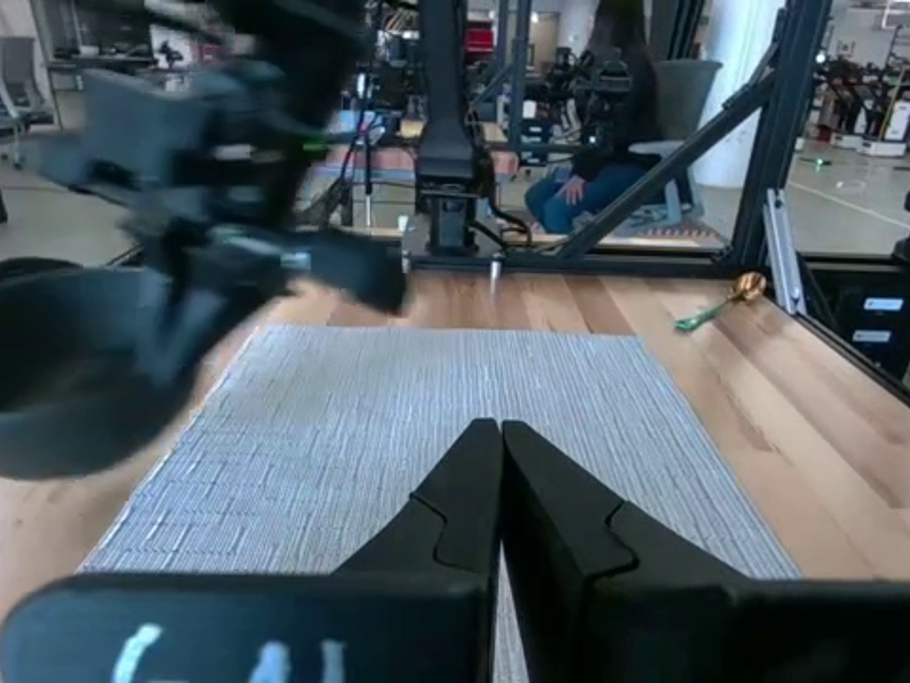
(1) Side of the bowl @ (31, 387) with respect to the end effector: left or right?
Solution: Left
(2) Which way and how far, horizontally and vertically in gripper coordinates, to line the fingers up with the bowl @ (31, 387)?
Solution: Left 242 millimetres, then down 79 millimetres
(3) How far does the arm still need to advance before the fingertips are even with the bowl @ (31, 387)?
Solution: 209 millimetres
